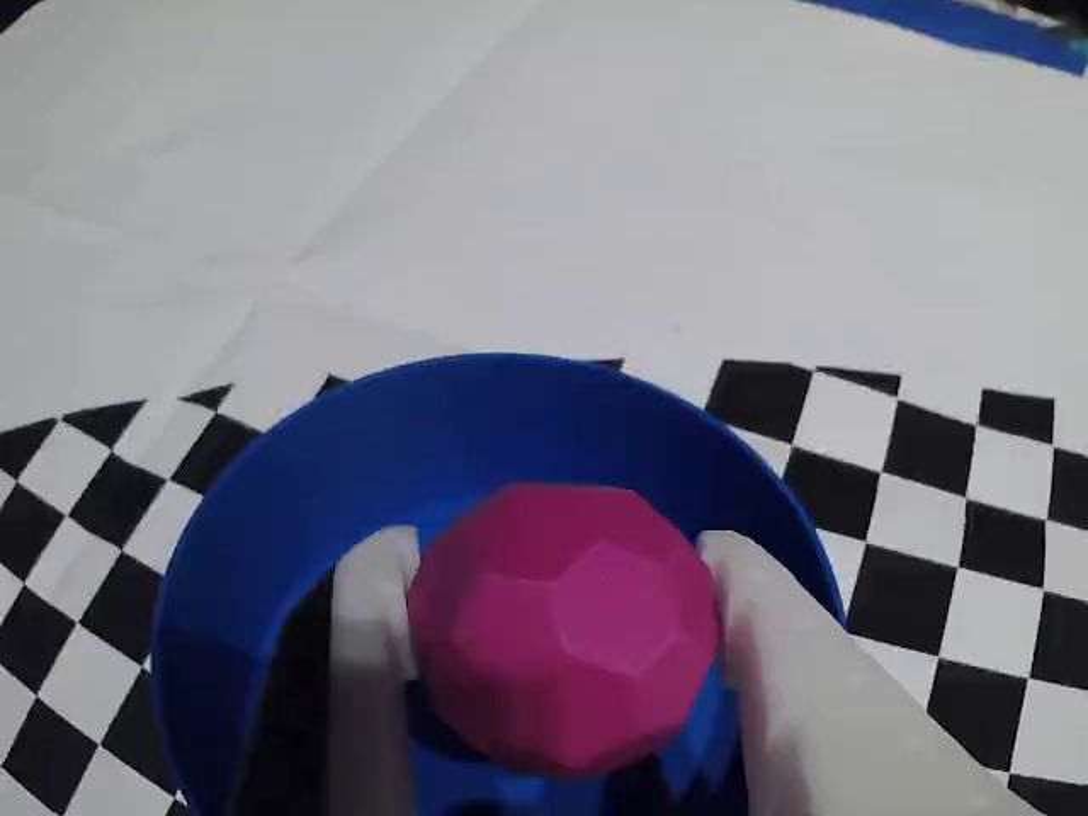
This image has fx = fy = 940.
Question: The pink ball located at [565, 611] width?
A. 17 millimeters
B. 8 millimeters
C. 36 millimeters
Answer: C. 36 millimeters

